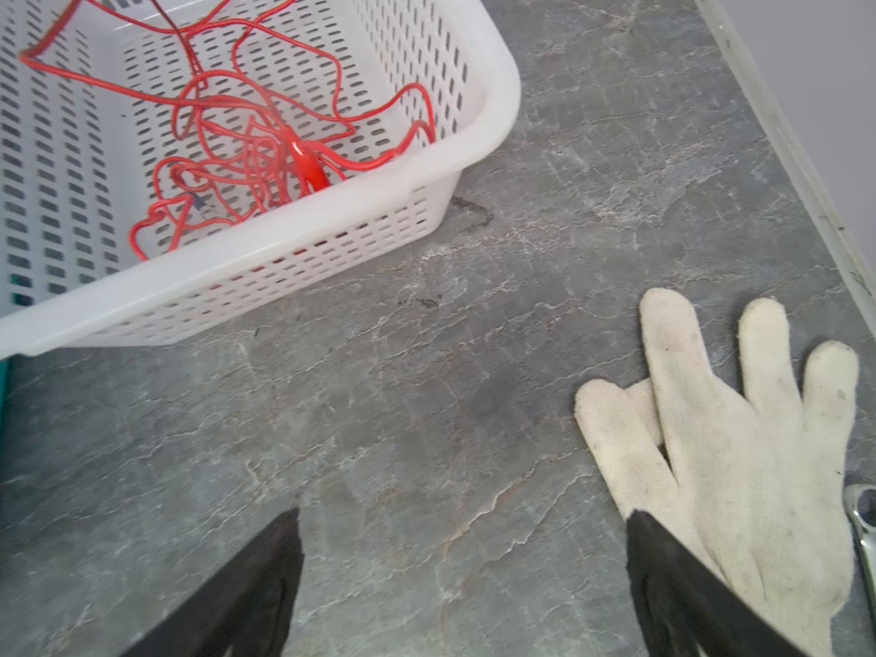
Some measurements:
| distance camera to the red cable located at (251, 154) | 26.3 cm |
